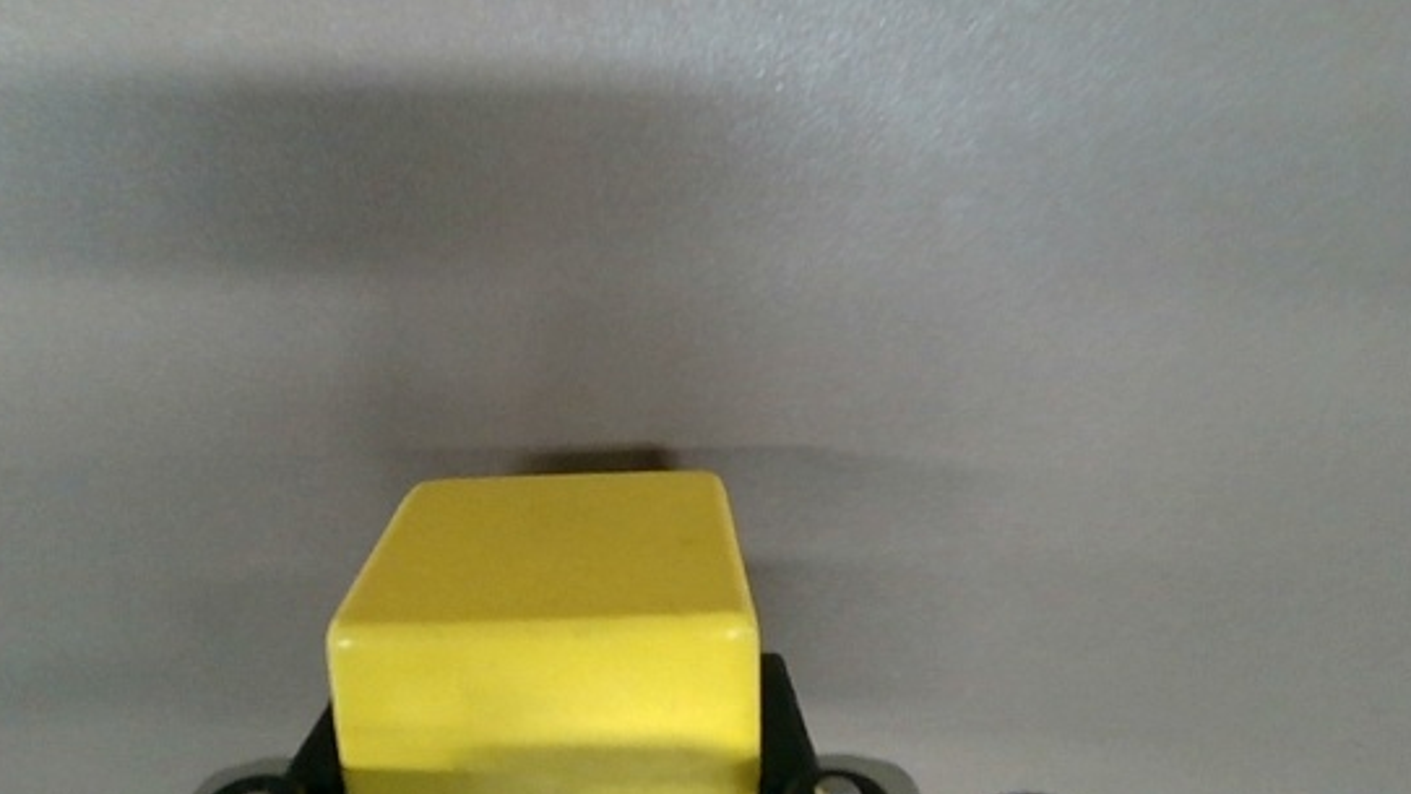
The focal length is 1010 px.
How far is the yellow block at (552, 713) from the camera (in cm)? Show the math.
Actual size ≈ 4.8 cm
Endpoints: (337, 713), (756, 713)
Apparent size = 756 - 337 = 419 px
Depth = focal length × actual size / apparent size = 1010 × 4.8 / 419 = 11.6 cm
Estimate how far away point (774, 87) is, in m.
0.160
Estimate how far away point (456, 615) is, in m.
0.117
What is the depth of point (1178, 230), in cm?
16.5
